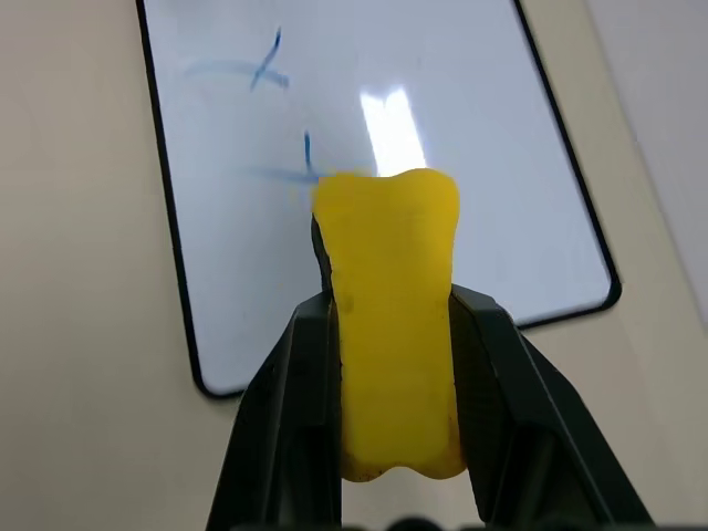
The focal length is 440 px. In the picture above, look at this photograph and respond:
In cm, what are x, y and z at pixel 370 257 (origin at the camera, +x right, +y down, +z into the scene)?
(0.5, -0.2, 9.1)

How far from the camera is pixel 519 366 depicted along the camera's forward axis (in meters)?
0.067

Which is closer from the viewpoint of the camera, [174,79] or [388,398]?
[388,398]

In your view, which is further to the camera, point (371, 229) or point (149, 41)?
point (149, 41)

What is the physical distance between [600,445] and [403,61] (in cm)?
25.0

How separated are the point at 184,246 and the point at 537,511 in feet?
0.675

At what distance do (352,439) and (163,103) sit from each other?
0.739 ft

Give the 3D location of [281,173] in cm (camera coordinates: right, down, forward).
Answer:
(-3.6, -5.0, 23.7)

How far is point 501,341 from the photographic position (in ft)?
0.234

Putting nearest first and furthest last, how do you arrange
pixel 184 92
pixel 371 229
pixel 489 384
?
pixel 489 384
pixel 371 229
pixel 184 92

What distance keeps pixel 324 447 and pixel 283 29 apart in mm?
250

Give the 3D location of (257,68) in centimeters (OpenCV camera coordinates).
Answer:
(-5.1, -11.1, 24.4)

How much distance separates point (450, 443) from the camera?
0.079m

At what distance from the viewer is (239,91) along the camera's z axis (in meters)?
0.241

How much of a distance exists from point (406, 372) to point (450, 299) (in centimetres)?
1.7

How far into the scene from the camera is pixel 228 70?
9.55 inches

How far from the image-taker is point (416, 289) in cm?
8.8

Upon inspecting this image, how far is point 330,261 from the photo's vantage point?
91mm

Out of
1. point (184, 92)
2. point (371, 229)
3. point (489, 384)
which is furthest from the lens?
point (184, 92)

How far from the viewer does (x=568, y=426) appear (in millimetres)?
61

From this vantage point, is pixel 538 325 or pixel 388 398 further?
pixel 538 325

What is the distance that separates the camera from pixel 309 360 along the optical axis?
2.72 inches
